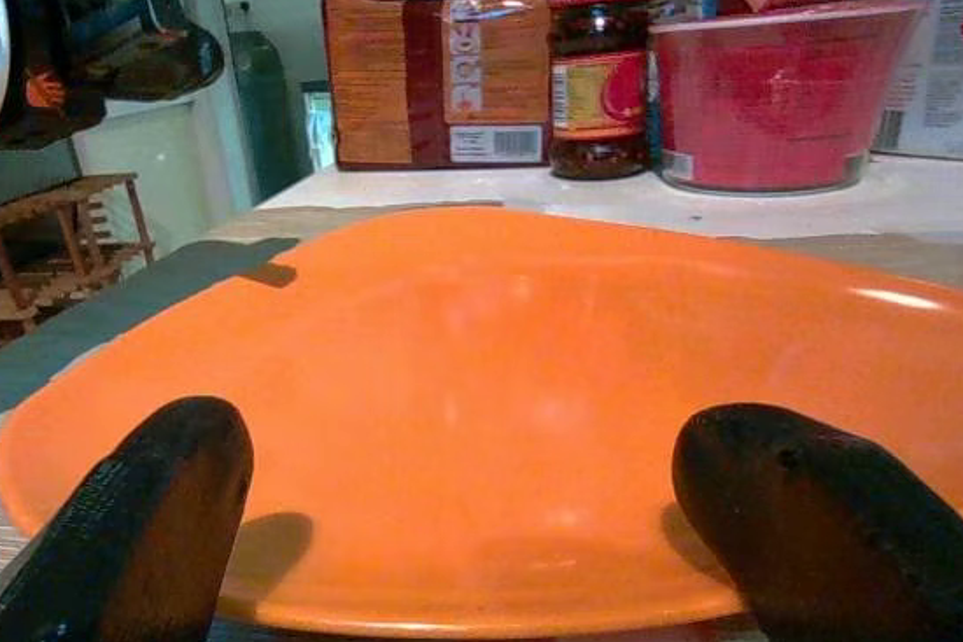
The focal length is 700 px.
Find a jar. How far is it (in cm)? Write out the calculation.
Location: (599, 20)
Opposite edges: (552, 79), (645, 79)
Size in pixels = 645 - 552 = 93 px
True size ≈ 5.6 cm
Depth = focal length · true size / size in pixels = 700 · 5.6 / 93 = 42.2 cm
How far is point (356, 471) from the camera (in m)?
0.15
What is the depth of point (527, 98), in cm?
48.5
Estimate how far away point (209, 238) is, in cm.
38.6
